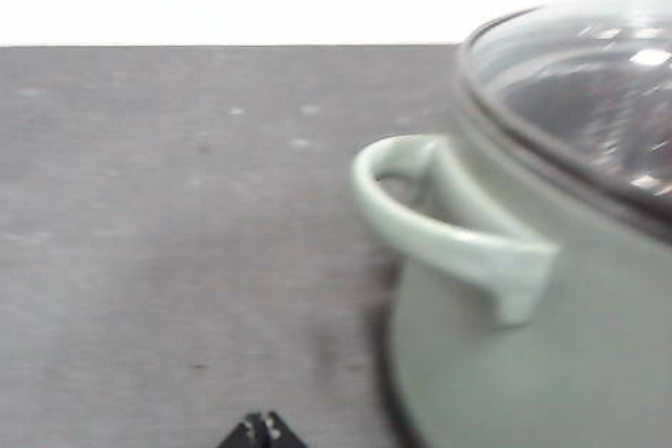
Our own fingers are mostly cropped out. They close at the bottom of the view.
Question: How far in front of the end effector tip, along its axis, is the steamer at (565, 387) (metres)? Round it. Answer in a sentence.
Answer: Depth-wise, along the approach, the steamer at (565, 387) lies in front of the fingers by 0.04 m.

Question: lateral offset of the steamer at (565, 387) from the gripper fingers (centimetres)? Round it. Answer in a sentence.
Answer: Seen from the wrist camera, the steamer at (565, 387) is offset from the fingertips by 8 cm to the right.

